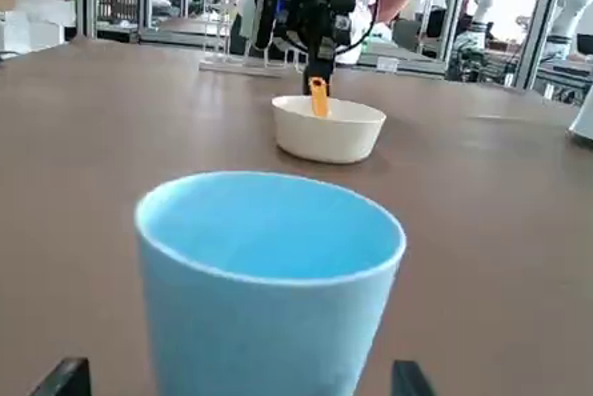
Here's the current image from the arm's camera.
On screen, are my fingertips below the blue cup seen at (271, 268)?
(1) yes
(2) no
1
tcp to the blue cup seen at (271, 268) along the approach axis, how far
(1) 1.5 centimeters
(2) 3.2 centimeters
2
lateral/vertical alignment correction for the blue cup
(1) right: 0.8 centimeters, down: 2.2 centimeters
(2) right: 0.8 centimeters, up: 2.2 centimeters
2
